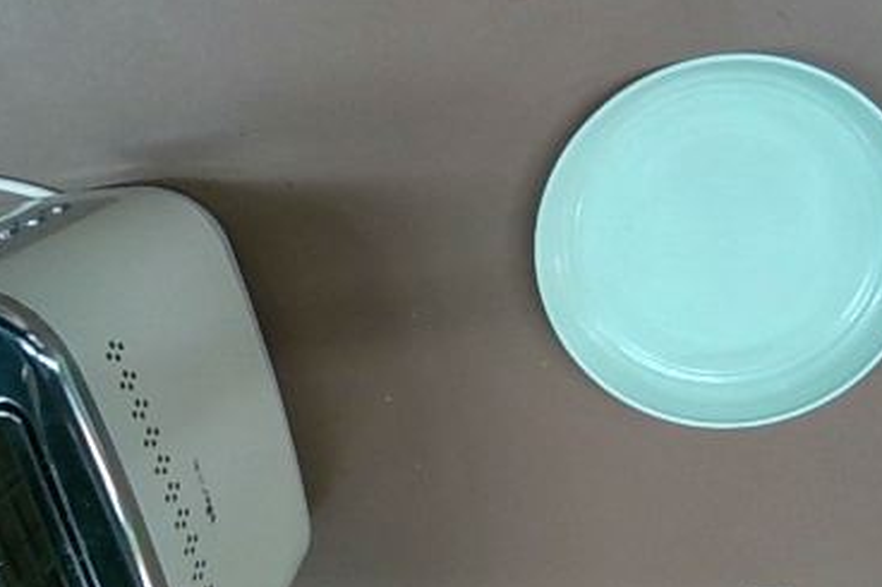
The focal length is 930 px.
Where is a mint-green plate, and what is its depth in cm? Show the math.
Pixel: (732, 255)
Endpoints: (732, 56), (732, 425)
Apparent size = 425 − 56 = 369 px
Real size ≈ 19.8 cm
Distance = focal length × real size / apparent size = 930 × 19.8 / 369 = 49.9 cm
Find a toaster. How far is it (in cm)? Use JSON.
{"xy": [51, 367], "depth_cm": 33.8}
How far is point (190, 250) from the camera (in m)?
0.454
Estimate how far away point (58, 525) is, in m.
0.357
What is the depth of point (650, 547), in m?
0.558
